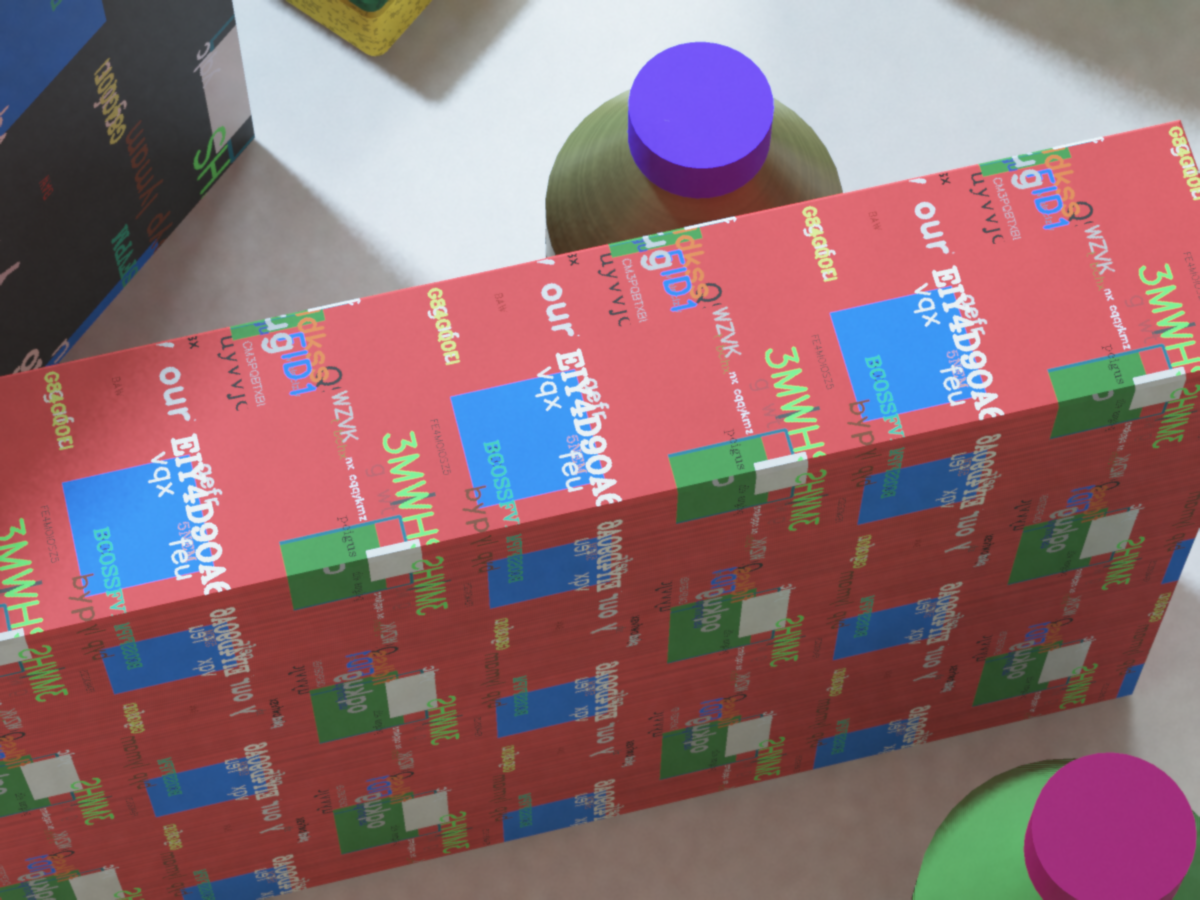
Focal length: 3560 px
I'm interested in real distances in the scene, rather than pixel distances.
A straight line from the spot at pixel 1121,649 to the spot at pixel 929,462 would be 14.6 cm long.
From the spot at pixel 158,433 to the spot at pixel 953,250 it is 15.5 cm.
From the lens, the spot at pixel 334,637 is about 68.3 cm away.
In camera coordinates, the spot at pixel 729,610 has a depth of 72.2 cm.
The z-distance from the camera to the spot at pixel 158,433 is 66.4 cm.
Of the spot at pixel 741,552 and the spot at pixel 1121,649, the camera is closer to the spot at pixel 741,552.
